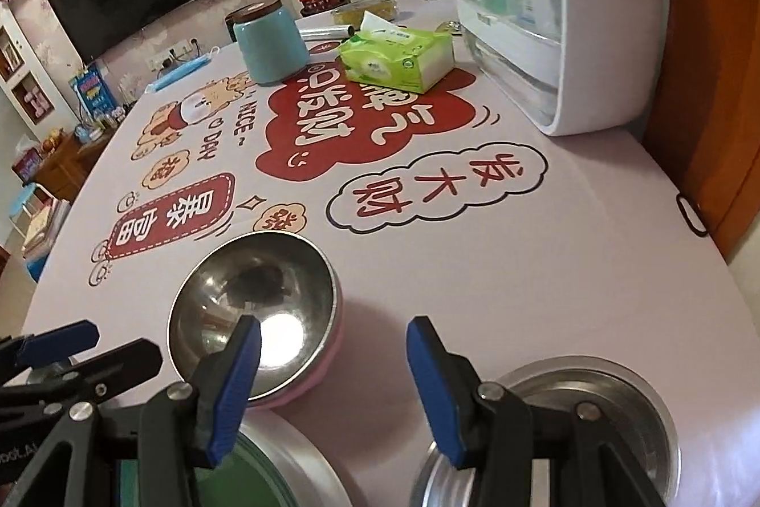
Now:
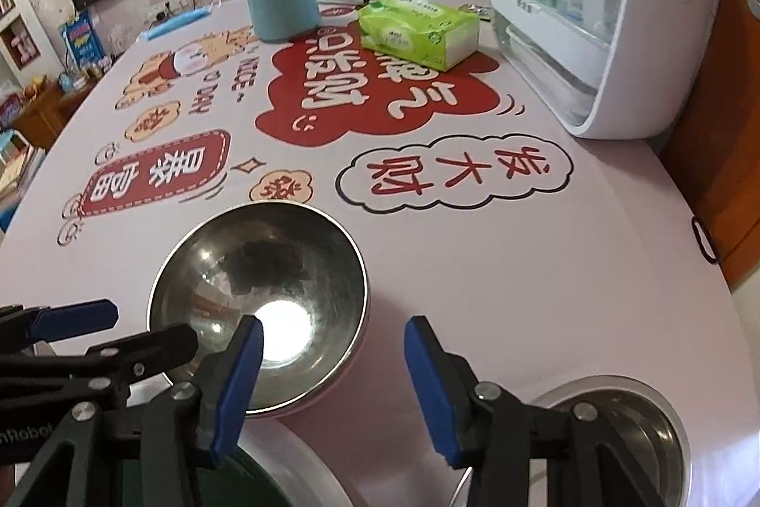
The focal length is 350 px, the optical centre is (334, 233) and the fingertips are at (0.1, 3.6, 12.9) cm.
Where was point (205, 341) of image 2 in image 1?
[209, 349]
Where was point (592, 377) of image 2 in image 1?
[557, 358]
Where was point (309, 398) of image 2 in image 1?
[291, 387]
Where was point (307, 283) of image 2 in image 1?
[294, 297]
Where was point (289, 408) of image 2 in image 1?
[278, 395]
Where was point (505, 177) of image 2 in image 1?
[479, 186]
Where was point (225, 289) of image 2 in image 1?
[229, 309]
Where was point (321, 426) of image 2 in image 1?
[314, 417]
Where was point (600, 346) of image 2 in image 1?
[580, 331]
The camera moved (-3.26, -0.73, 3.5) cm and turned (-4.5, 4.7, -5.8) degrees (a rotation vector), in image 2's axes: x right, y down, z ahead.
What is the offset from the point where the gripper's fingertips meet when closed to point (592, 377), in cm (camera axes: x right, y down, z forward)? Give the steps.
In image 1: (557, 358)
Lens distortion: too large to triangulate
Depth by eye ≈ 12.6 cm
Right of the camera ≈ 12.7 cm
Down from the camera ≈ 7.1 cm
Offset = (right, down, depth) − fingertips = (12.7, 7.1, 12.6) − (0.1, 3.6, 12.9) = (12.6, 3.5, -0.3) cm
Would closing now pinch that exact spot? no
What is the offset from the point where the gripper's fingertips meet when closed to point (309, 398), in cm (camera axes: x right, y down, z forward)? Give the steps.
In image 1: (291, 387)
Lens distortion: small
Corrected for the turn = (291, 387) rotated by (4.5, -4.7, 5.8) degrees = (249, 351)
Shift in x = 249 − 309 = -60 px
Pixels from centre = 249 − 334 = -85 px
Depth = (focal length × move right − pixels from centre × move ahead) / shift = (350 × (-3.26) − (-85) × 3.5) / (-60) = (-1141 − (-297.5)) / (-60) = -843.5 / (-60) = 14.1 cm
Right of the camera ≈ -1.1 cm
Down from the camera ≈ 7.3 cm
Offset = (right, down, depth) − fingertips = (-1.1, 7.3, 14.1) − (0.1, 3.6, 12.9) = (-1.2, 3.7, 1.2) cm
Would closing now pinch that exact spot? no
